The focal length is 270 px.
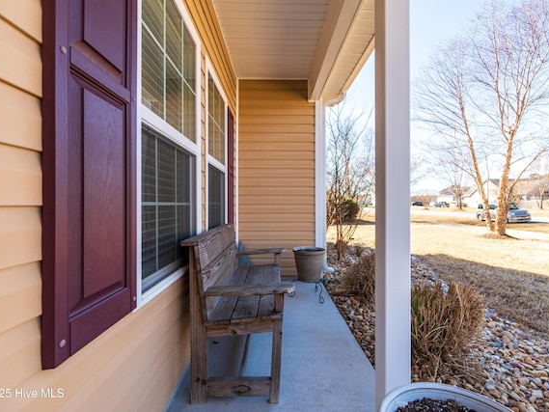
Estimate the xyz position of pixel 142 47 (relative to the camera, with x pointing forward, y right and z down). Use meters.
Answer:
(1.21, -0.58, -0.70)

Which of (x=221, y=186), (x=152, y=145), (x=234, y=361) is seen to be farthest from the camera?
(x=221, y=186)

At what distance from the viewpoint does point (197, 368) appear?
5.15 ft

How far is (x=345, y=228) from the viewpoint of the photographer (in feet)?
16.7

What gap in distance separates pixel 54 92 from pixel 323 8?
106 inches

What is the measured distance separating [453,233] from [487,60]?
362cm

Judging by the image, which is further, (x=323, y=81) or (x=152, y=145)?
(x=323, y=81)

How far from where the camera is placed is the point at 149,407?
1.30m

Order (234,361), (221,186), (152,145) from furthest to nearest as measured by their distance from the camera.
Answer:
(221,186) → (234,361) → (152,145)

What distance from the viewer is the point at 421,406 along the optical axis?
3.37 feet

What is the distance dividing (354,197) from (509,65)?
287 centimetres

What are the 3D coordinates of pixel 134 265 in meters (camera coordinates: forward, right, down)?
(1.07, -0.54, 0.23)

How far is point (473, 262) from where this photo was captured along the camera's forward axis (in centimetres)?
420

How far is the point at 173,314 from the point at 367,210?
435cm

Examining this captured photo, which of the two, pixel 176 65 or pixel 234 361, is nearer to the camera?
pixel 176 65

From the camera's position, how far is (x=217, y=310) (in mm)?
1694

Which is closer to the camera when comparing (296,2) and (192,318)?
(192,318)

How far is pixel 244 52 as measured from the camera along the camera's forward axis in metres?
3.43

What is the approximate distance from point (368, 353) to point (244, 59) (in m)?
3.65

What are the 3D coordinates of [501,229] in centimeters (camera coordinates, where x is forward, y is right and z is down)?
(455, 399, 41)

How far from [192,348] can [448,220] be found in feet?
22.1

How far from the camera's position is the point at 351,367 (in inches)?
75.3

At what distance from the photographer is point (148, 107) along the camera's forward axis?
4.14ft
